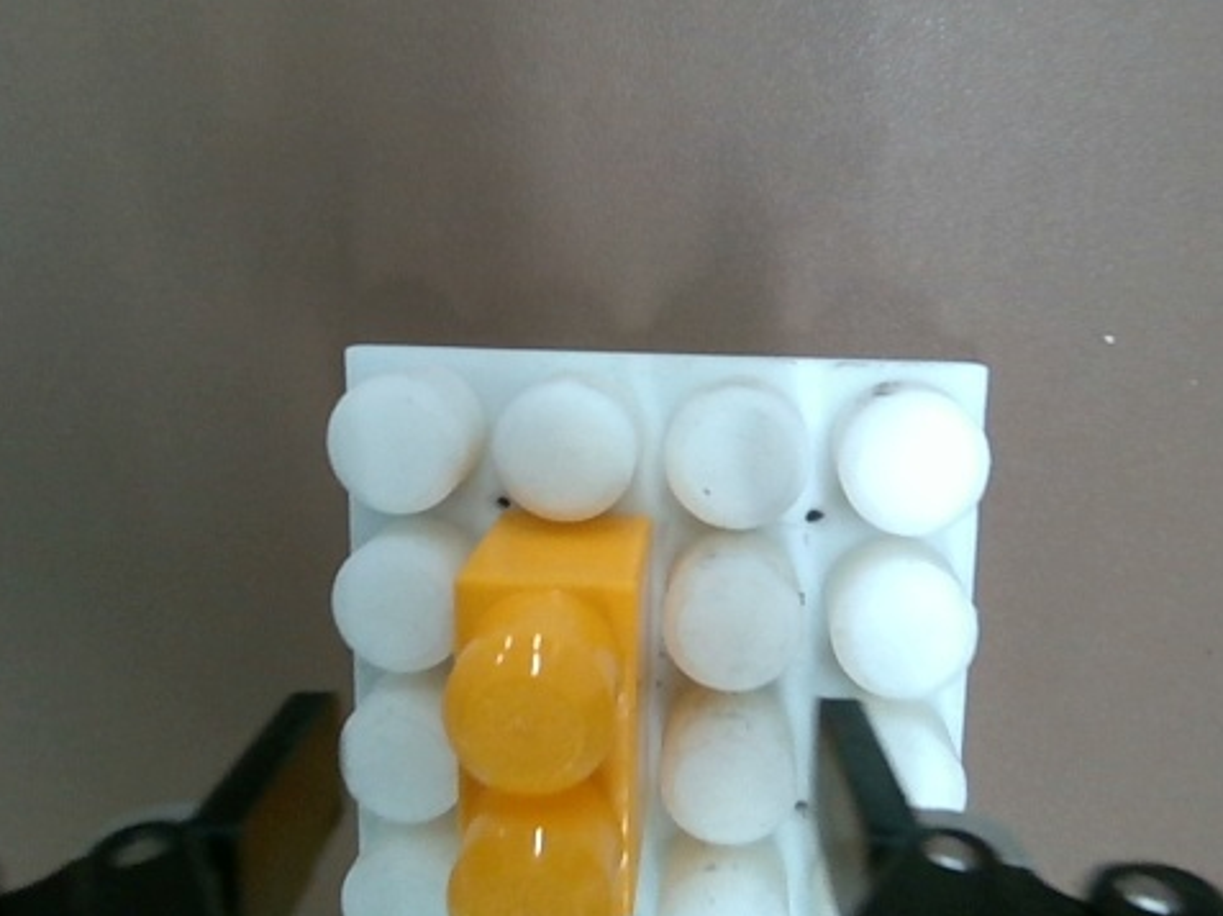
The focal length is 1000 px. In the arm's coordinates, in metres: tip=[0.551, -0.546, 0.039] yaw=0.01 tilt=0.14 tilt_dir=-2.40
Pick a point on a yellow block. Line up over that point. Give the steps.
Yellow block: pixel (544, 760)
Going straight down, the gripper lands at: (578, 733)
Offset right in the picture ~ 0.001 m
Offset up in the picture ~ 0.013 m, ignoring height (the point only appears below the landing spot because of the viewpoint)
Picture right, in the arm's axes = (cos(yaw), sin(yaw)) = (cos(0.01), sin(0.01)) = (1.000, 0.010)
Picture up, in the arm's axes = (-sin(yaw), cos(yaw)) = (-0.010, 1.000)
Move = offset right * picture right + offset up * picture up = 0.001 * (1.000, 0.010) + 0.013 * (-0.010, 1.000) = (0.001, 0.013) m
New position = tip + move = (0.551, -0.546) + (0.001, 0.013) = (0.552, -0.533) m
Length of the move = sqrt(0.001**2 + 0.013**2) = 0.013 m
Already lined up (within 0.02 m)? 0.013 < 0.02, so yes
